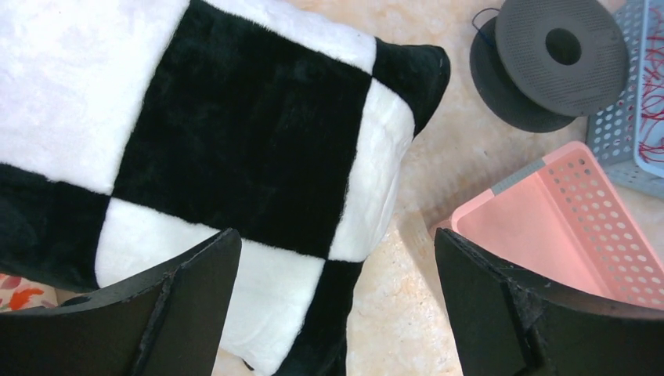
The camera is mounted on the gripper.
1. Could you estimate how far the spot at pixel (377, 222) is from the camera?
11 in.
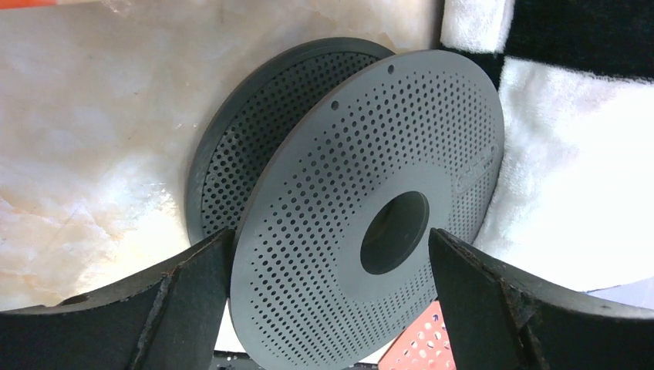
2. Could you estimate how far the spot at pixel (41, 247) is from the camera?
6 in.
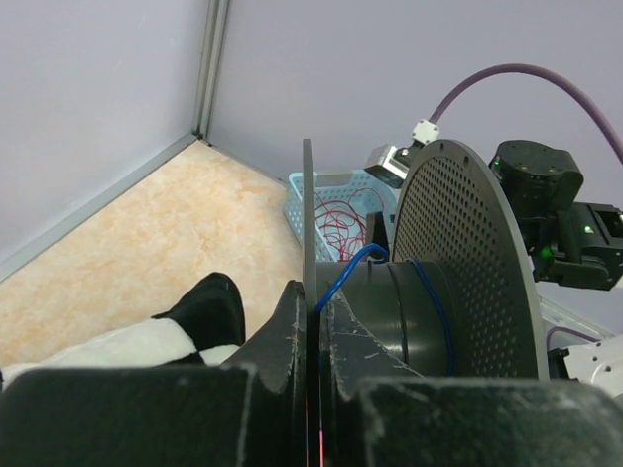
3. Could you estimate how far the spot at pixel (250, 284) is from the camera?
28 in.
